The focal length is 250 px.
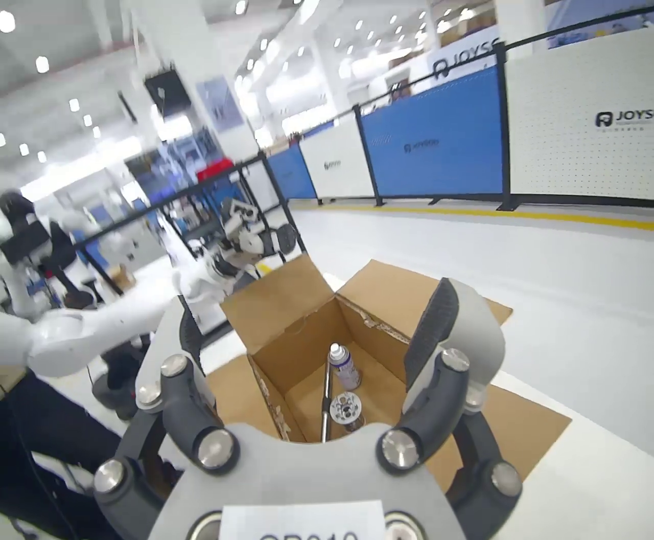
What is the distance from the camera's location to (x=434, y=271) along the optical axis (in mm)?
1727

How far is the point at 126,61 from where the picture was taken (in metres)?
3.69

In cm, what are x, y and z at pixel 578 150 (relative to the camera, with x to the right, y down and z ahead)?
(171.4, -78.1, 155.0)

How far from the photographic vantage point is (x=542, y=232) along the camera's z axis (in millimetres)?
1648

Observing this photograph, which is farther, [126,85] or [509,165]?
[126,85]

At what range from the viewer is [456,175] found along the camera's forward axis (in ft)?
7.63

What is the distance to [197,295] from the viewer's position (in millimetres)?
523

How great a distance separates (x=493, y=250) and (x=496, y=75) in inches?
50.26

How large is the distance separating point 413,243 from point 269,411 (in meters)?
2.02

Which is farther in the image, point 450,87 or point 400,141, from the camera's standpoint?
point 400,141

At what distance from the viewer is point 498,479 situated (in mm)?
64

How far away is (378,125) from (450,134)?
2.639ft

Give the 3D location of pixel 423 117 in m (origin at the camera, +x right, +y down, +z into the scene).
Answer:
(0.915, -1.368, 2.259)

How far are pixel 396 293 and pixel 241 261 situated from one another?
30.5cm

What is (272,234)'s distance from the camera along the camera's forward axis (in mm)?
478

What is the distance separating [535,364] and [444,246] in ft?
3.61

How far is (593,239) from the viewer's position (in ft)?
4.67

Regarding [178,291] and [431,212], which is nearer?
[178,291]

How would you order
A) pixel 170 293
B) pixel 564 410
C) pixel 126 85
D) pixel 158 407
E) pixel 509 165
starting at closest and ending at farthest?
pixel 158 407 → pixel 564 410 → pixel 170 293 → pixel 509 165 → pixel 126 85

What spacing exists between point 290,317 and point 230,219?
0.24 m

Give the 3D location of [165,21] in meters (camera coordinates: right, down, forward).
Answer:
(-1.665, -2.543, 2.337)

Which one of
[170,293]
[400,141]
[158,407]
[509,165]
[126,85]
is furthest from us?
[126,85]

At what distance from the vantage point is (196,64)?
8.276 ft
